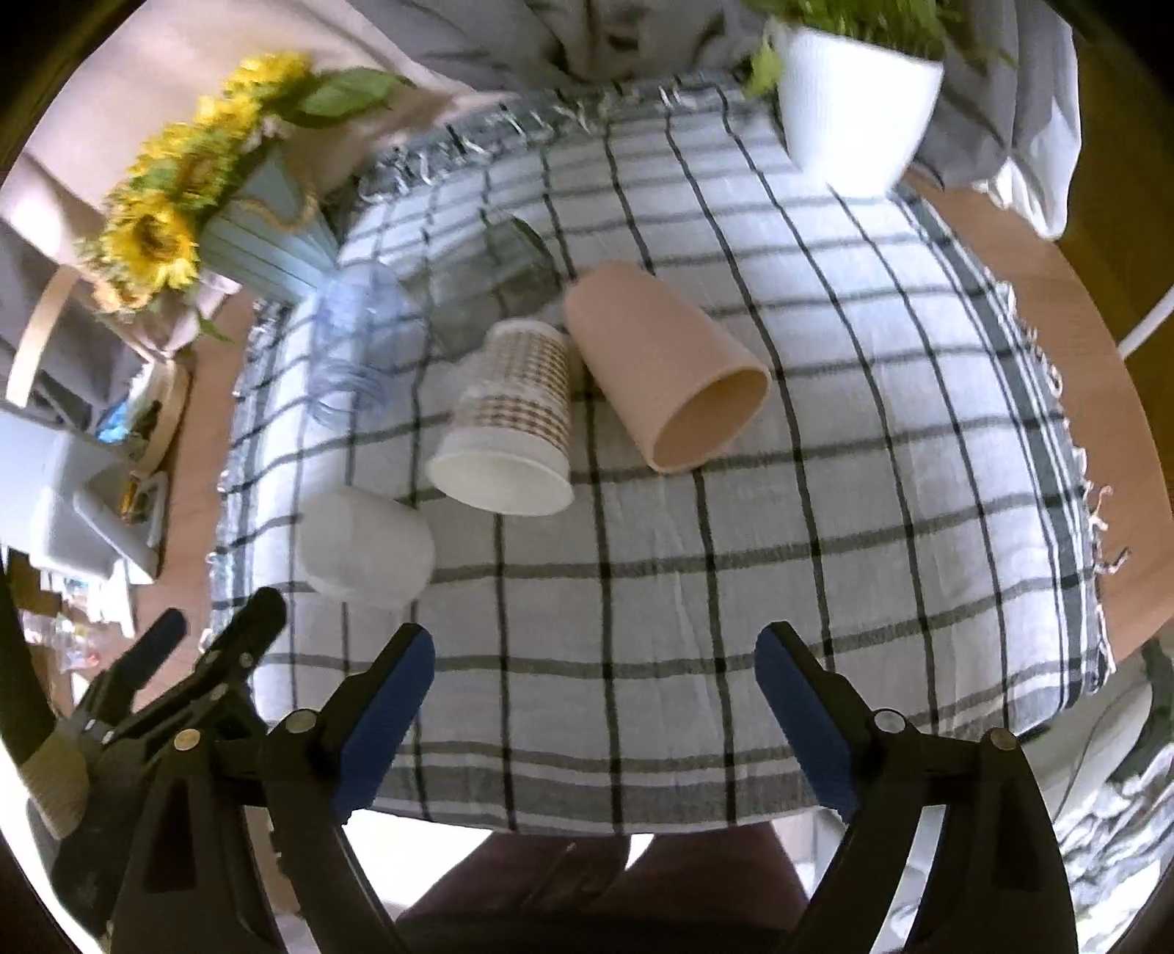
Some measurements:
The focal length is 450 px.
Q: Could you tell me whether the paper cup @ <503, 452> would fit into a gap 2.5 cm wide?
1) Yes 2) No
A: 2
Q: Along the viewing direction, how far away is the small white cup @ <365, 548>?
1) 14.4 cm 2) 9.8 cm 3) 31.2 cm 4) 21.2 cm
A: 4
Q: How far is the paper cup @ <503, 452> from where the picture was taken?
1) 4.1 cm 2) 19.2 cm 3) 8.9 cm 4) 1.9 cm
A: 2
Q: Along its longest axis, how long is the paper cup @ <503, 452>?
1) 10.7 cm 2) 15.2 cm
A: 1
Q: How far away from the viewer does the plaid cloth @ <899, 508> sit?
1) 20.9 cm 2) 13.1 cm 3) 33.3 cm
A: 1
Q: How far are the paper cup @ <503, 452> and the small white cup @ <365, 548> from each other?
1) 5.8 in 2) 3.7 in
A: 2
